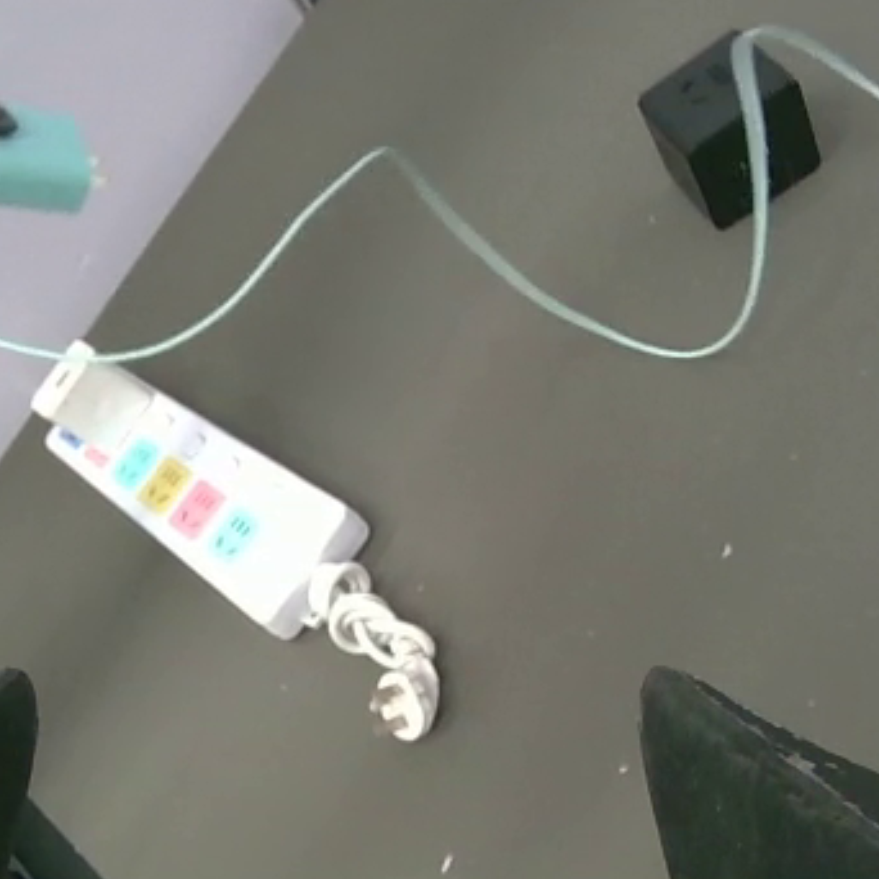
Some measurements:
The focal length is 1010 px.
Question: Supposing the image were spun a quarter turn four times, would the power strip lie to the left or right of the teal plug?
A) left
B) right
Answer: B) right

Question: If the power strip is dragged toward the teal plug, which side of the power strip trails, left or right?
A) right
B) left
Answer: A) right

